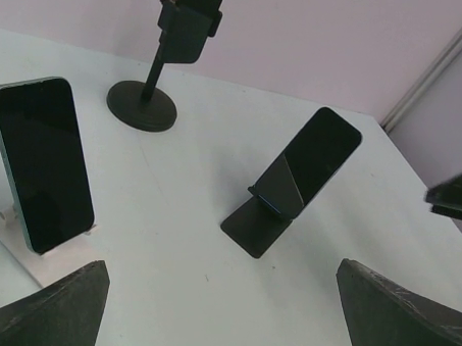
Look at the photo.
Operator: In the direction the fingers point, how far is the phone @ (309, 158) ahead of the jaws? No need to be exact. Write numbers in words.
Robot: Thirty-one centimetres
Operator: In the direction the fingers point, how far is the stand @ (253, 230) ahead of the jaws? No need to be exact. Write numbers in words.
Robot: Twenty-five centimetres
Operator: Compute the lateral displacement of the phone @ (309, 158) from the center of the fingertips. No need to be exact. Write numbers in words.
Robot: Right: eleven centimetres
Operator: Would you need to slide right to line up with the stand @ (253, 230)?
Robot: Yes
